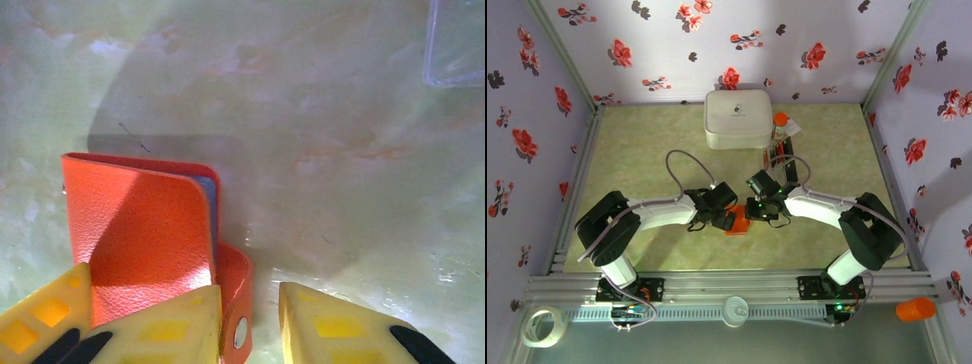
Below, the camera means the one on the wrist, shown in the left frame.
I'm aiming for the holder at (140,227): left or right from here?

left

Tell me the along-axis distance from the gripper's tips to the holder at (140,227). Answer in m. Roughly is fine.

0.02 meters

